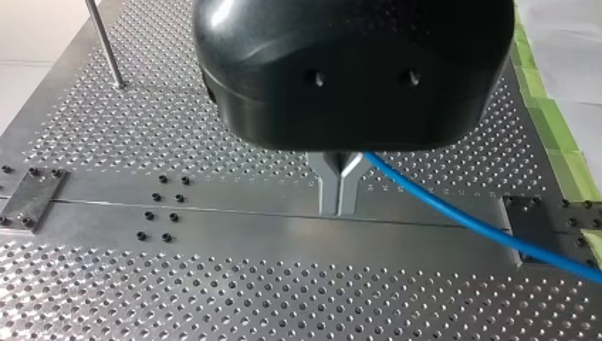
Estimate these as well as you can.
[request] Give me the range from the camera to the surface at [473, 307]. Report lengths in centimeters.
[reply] I'd say 46.8 cm.
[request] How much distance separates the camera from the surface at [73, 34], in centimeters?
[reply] 171.7 cm from the camera.
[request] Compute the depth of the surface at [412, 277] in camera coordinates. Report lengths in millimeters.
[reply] About 491 mm from the camera.
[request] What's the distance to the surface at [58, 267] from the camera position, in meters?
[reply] The depth is 0.489 m.
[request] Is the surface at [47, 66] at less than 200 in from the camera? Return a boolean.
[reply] true
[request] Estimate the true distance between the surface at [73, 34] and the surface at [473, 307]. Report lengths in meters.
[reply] It's about 1.819 m.
